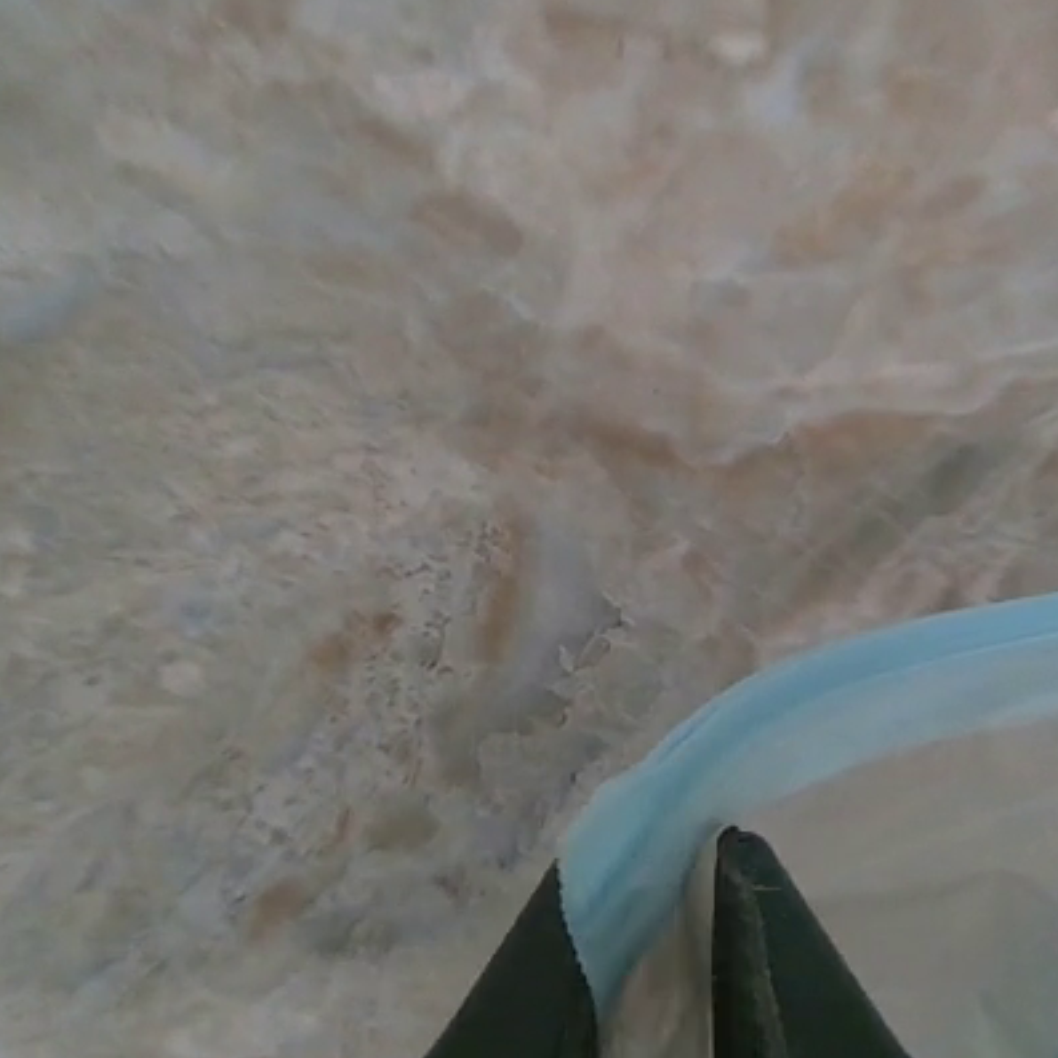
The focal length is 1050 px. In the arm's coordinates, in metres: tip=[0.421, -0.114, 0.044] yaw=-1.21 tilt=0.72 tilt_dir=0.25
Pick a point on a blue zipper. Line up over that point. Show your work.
Blue zipper: pixel (1000, 664)
Going straight down, the gripper lands at: (636, 865)
Gap right in the picture ≈ 0.050 m
Gap up in the picture ≈ 0.025 m
Picture right, in the arm's axes = (cos(yaw), sin(yaw)) = (cos(-1.21), sin(-1.21)) = (0.353, -0.936)
Picture up, in the arm's axes = (-sin(yaw), cos(yaw)) = (0.936, 0.353)
Move = gap right × picture right + gap up × picture up = 0.050 × (0.353, -0.936) + 0.025 × (0.936, 0.353) = (0.041, -0.038) m
New position = tip + move = (0.421, -0.114) + (0.041, -0.038) = (0.462, -0.152) m
Length of the move = √(0.041² + (-0.038)²) = 0.056 m
Lined up before moving (within 0.02 m)? 0.056 ≥ 0.02, so no
